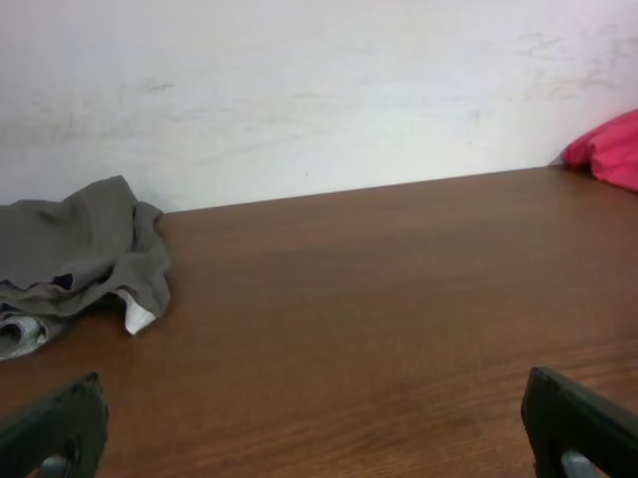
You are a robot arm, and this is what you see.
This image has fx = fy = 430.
(1) distance camera point (516, 345)
In cm, please. Digits only.
Solution: 35.2
(2) depth from camera for point (449, 267)
In cm, please. Digits only.
Solution: 45.7
(3) Distance of point (302, 426) from the lens? In cm, please. Digits only.
Solution: 29.1
(4) I need the actual distance from point (449, 267) to point (302, 426), not the on-screen one. In cm, please. Digits only.
Solution: 24.4
(5) how far away is point (297, 174) from point (103, 428)
In cm, please. Digits only.
Solution: 55.1
